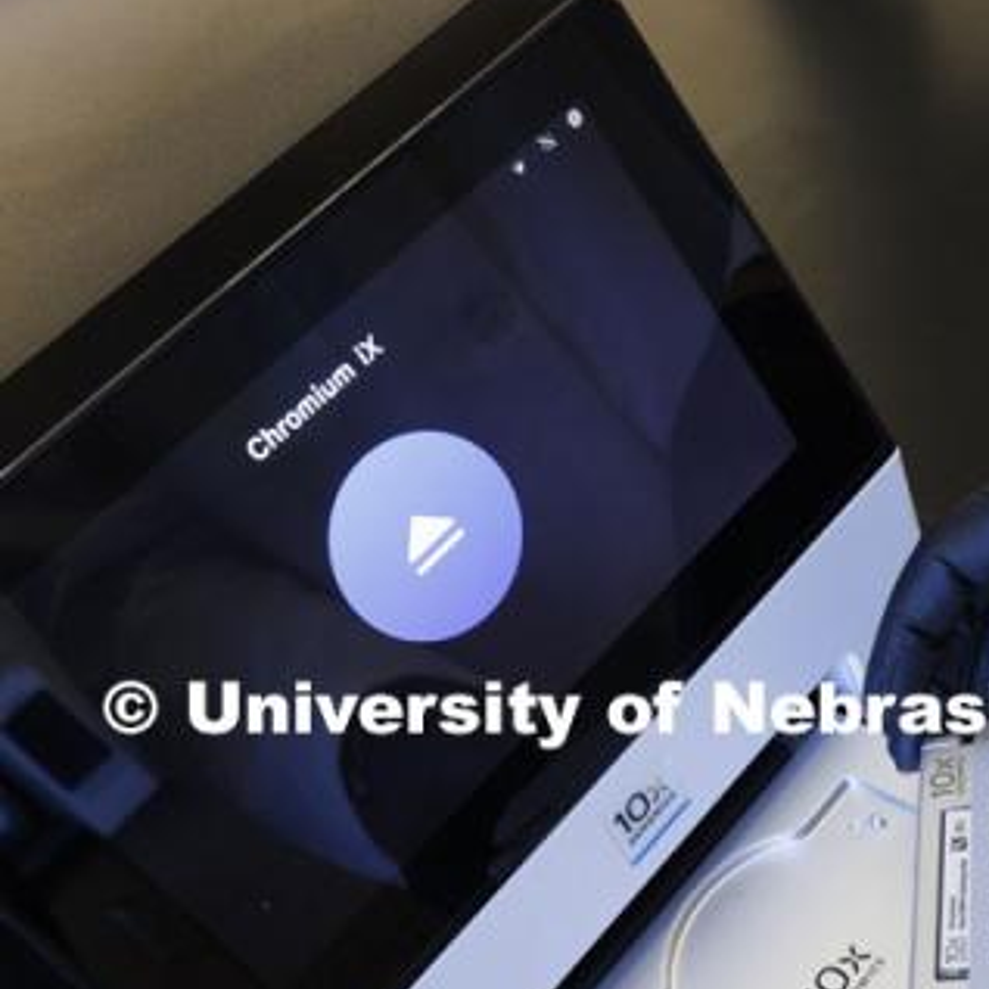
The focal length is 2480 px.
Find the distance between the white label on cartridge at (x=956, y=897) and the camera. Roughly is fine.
79cm.
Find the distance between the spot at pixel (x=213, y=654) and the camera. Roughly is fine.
70cm.
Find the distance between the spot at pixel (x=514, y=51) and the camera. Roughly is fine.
73cm.
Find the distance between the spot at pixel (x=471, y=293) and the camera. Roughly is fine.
73cm.
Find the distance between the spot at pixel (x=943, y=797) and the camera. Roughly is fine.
82cm.
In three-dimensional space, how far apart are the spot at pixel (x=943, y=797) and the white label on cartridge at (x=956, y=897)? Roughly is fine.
4cm.
